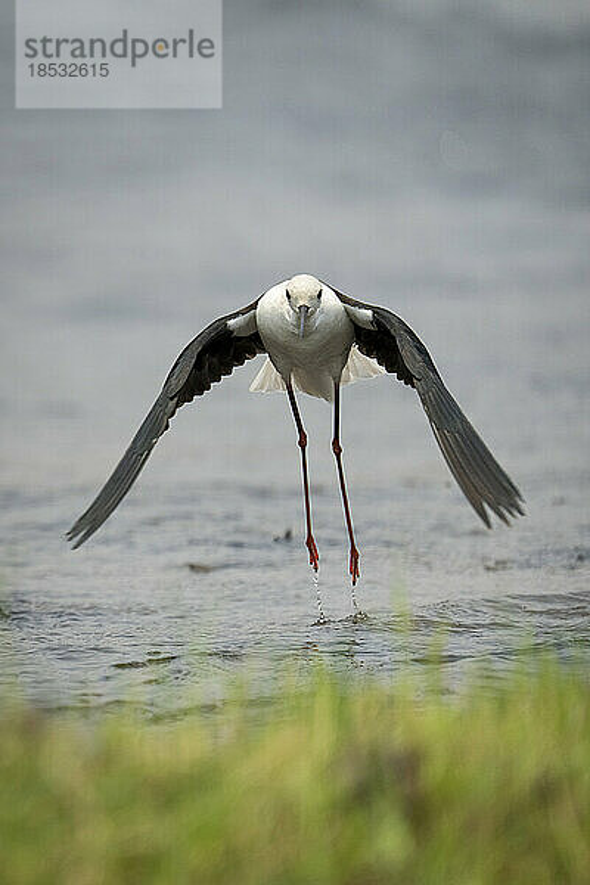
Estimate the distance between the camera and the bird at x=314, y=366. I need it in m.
2.27
